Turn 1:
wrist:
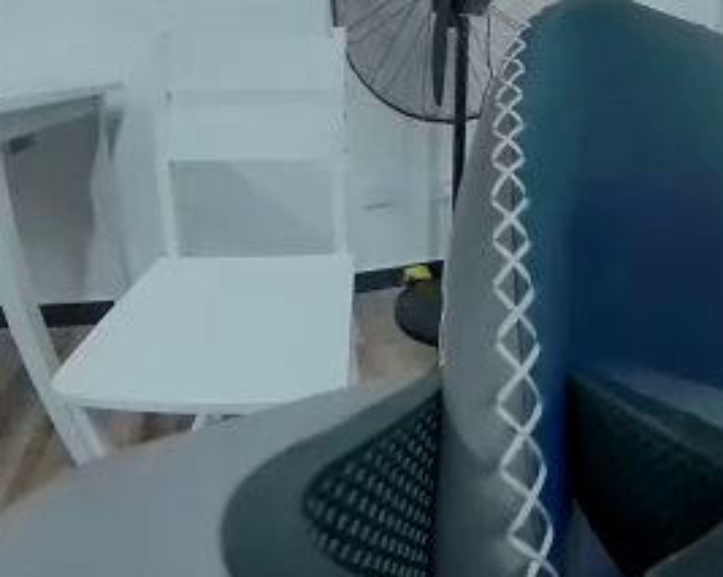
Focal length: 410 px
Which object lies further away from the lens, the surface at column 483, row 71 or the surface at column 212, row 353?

the surface at column 483, row 71

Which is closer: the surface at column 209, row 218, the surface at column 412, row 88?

the surface at column 412, row 88

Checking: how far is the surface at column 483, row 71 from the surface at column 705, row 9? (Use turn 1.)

approximately 113.9 cm

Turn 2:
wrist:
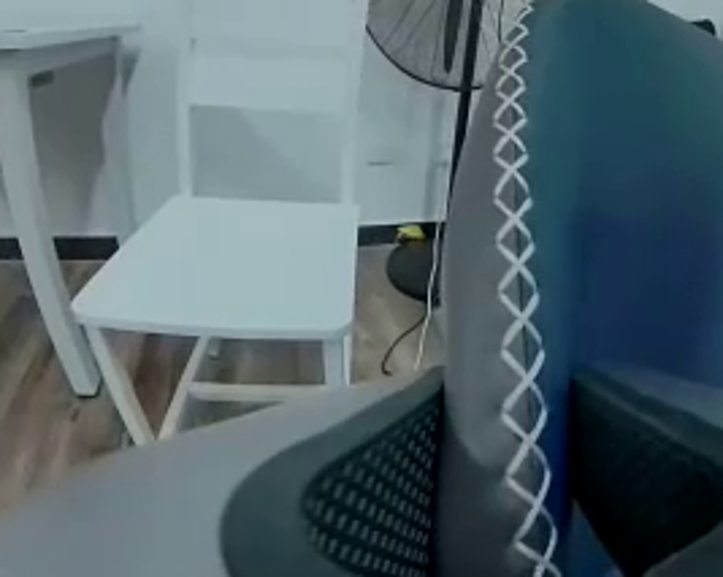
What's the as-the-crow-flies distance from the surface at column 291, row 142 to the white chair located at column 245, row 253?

approximately 72.2 cm

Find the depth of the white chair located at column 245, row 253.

approximately 68.9 cm

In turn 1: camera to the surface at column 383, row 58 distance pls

approximately 102.2 cm

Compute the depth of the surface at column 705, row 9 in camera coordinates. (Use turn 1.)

approximately 97.0 cm

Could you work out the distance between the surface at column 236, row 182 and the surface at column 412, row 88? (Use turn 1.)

approximately 60.7 cm

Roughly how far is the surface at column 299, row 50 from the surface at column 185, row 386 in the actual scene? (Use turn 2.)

approximately 71.2 cm

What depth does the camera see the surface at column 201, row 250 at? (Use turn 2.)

approximately 68.8 cm

